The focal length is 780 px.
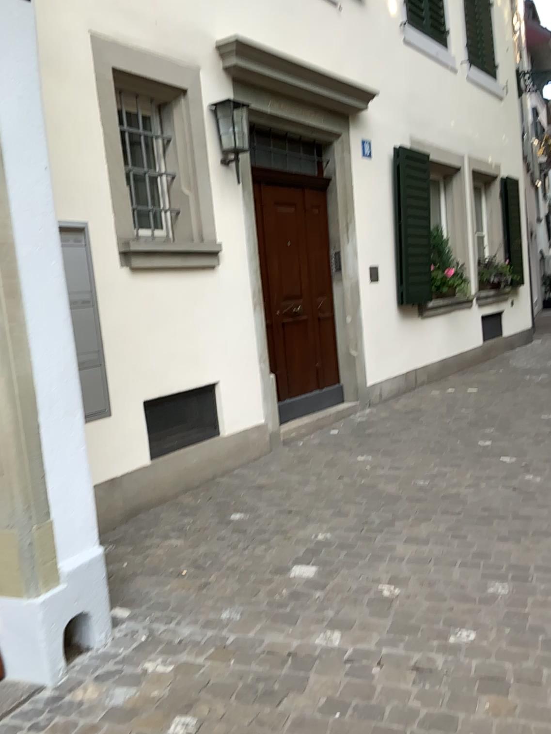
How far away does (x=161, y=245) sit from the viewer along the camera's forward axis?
465 cm

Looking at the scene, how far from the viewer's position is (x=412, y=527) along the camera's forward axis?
3.90 m

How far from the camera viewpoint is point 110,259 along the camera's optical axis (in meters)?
4.17

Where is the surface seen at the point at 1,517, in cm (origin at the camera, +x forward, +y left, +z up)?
(248, 89, -49)

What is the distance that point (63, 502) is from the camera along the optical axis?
2676 millimetres

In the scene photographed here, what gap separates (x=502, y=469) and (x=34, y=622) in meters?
3.23

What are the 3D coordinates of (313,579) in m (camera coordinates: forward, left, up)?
(3.32, -0.16, -0.91)

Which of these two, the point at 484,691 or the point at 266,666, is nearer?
the point at 484,691

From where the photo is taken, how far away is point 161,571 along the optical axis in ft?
11.5

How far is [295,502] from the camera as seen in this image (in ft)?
14.5

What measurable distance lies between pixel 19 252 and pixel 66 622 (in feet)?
4.38

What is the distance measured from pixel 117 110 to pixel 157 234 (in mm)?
744

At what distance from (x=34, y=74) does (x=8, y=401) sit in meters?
1.16

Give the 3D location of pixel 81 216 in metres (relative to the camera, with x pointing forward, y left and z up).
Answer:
(4.03, 1.02, 0.79)

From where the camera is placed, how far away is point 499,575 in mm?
3245

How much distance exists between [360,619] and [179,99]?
3.49 meters

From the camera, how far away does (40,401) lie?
261 cm

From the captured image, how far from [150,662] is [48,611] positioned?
392mm

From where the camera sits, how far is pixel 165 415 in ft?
15.6
